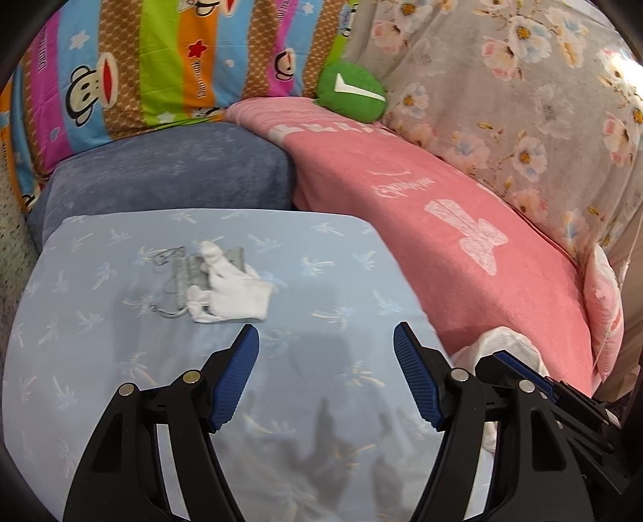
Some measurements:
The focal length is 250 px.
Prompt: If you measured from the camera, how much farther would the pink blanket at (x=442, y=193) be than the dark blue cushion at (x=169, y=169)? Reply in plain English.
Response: 6.3 in farther.

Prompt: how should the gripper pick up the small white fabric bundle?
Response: pinch a raised fold gently, then lift

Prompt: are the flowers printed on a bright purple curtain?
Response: no, the floral fabric is greyish beige

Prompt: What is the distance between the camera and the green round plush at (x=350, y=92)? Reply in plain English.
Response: It's about 37.3 in away.

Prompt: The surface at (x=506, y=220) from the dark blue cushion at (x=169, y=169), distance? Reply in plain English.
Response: I'd say 39.5 in.

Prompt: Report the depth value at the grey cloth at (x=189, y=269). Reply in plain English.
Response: Roughly 10.7 in from the viewpoint.

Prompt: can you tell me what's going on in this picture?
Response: two black gripper jaws with blue pads hover over a pale blue surface holding a small bundle of white and grey fabric, with colorful bedding and cushions behind it.

